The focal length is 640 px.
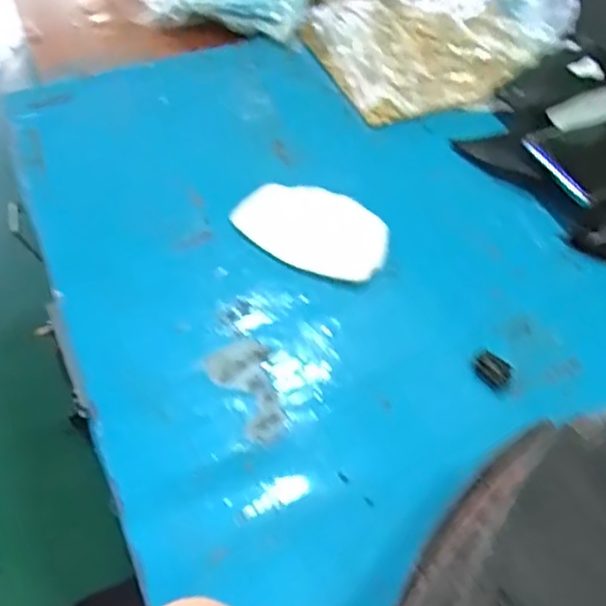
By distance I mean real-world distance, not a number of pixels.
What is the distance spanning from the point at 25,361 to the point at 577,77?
1297 mm

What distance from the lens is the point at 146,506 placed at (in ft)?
1.05

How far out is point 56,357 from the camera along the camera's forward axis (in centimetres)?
142.3

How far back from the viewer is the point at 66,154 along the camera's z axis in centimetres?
47.7

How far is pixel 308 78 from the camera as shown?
1.789 feet

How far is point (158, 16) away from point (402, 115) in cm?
26.9

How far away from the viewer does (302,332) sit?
0.38 m

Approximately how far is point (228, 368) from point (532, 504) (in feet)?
0.60

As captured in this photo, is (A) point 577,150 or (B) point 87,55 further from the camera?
(B) point 87,55

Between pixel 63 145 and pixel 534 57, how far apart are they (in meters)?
0.39

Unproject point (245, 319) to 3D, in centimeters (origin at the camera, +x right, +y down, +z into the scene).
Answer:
(-3.4, 1.0, 38.2)

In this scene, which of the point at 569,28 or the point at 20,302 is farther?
the point at 20,302

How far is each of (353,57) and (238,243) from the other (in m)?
0.22

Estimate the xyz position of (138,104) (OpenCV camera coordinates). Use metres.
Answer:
(-0.128, -0.154, 0.499)

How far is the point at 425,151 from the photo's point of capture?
48.5 centimetres

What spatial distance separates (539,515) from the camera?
0.743 feet

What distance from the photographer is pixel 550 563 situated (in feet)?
0.72

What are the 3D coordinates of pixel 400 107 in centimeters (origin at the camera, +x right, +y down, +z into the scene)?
(7.8, -15.5, 51.0)

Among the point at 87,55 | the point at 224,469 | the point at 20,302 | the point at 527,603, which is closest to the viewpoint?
the point at 527,603

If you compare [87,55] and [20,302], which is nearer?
[87,55]

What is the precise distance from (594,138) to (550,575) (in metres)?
0.36

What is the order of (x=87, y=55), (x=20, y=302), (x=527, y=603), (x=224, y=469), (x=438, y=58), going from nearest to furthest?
1. (x=527, y=603)
2. (x=224, y=469)
3. (x=438, y=58)
4. (x=87, y=55)
5. (x=20, y=302)

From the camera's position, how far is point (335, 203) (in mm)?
433
